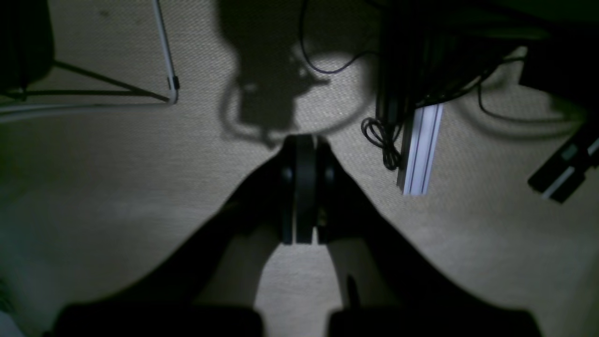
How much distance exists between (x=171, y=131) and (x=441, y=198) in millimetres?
408

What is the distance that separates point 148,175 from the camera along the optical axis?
40.6cm

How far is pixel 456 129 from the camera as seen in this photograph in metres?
0.333

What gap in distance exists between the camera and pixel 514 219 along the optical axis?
1.230 feet

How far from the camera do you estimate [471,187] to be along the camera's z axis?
36.3 centimetres

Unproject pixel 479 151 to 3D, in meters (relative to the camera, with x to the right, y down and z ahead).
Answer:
(0.236, -0.027, 0.341)

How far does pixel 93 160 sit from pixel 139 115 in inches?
4.91

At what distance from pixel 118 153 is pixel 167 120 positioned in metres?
0.108

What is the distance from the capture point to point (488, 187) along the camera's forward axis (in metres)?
0.360

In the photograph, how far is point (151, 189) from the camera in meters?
0.417

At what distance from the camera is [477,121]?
32.6 centimetres

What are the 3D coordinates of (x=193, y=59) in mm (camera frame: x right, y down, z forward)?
(-142, -144, 326)

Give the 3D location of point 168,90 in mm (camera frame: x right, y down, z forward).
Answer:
(-185, -109, 344)

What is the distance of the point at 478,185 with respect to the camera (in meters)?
0.360

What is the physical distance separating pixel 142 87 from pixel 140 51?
0.152 ft

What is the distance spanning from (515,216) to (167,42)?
53.9cm

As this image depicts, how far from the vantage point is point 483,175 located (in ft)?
1.161

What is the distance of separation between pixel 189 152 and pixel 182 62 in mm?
125
